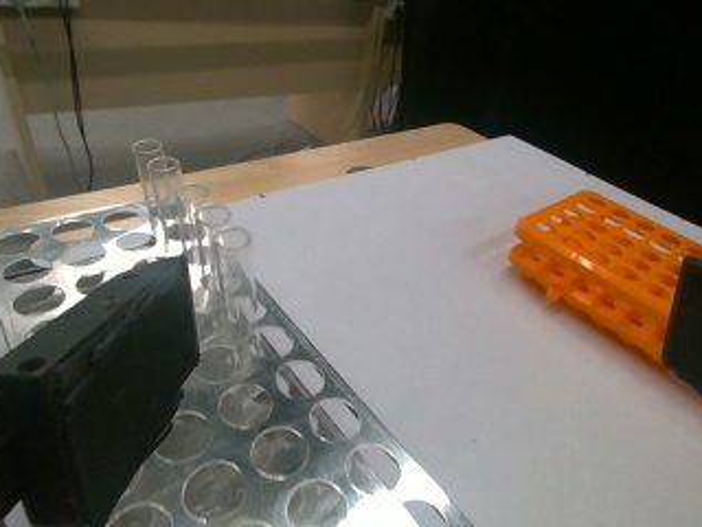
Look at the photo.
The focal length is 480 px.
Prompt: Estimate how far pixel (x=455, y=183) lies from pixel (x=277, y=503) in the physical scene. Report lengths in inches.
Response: About 16.8 in apart.

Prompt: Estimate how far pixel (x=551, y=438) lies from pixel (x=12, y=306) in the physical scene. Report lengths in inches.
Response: About 10.9 in apart.

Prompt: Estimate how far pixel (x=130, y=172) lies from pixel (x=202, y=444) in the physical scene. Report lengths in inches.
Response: About 72.9 in apart.

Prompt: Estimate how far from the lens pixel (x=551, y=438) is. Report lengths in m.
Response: 0.269 m from the camera.

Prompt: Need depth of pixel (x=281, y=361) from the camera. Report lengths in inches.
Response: The camera is 7.8 in from pixel (x=281, y=361).

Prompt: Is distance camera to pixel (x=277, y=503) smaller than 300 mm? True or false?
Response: true

